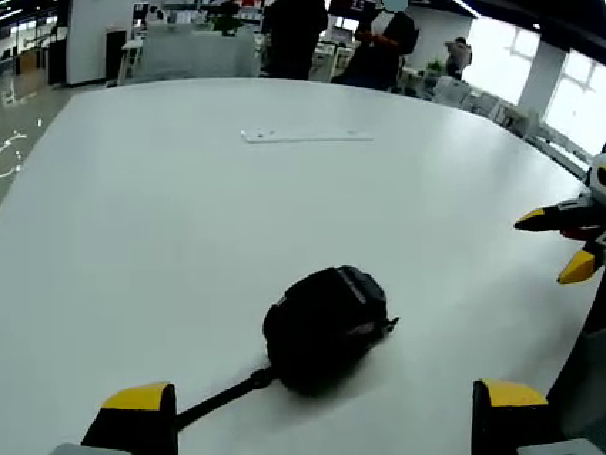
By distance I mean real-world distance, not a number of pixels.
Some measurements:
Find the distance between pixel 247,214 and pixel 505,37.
Somewhere around 6592 millimeters.
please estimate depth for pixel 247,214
Maybe 365 millimeters.
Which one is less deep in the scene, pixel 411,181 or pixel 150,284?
Pixel 150,284 is in front.
